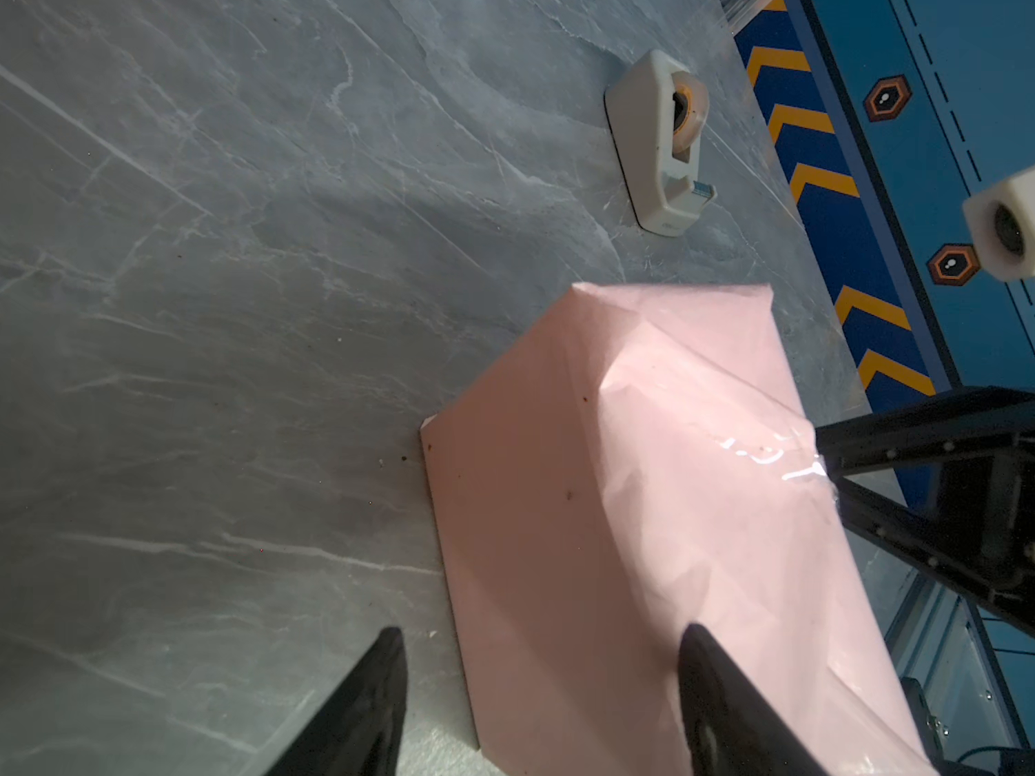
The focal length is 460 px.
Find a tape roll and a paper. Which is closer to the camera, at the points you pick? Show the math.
Tape roll: pixel (688, 90), depth ≈ 33.7 cm
Paper: pixel (628, 484), depth ≈ 10.9 cm
Comparison: 10.9 < 33.7
Closer to the camera: paper
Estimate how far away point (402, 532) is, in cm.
19.6
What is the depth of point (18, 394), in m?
0.139
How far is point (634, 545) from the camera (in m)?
0.106
